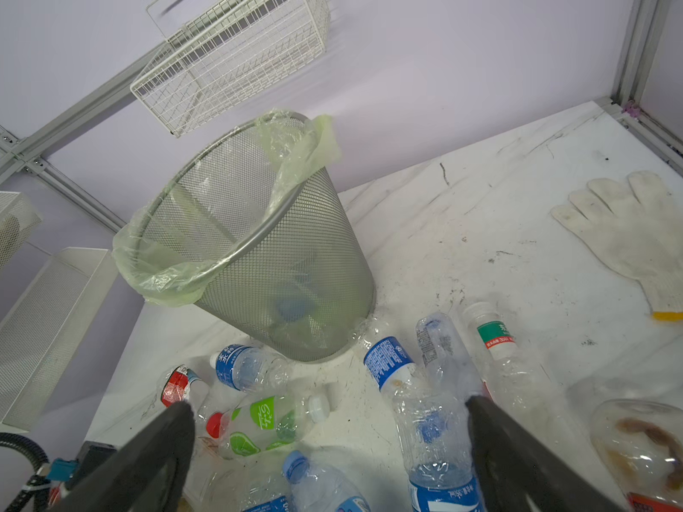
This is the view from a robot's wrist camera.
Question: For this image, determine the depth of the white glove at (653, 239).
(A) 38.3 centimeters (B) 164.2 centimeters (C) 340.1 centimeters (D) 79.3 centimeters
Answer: A

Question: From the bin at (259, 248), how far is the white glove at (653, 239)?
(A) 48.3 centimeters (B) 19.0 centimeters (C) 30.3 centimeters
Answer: A

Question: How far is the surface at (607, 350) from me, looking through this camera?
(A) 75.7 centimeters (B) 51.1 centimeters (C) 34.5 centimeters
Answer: C

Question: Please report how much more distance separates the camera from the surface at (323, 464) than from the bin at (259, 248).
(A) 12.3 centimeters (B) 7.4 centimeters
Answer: A

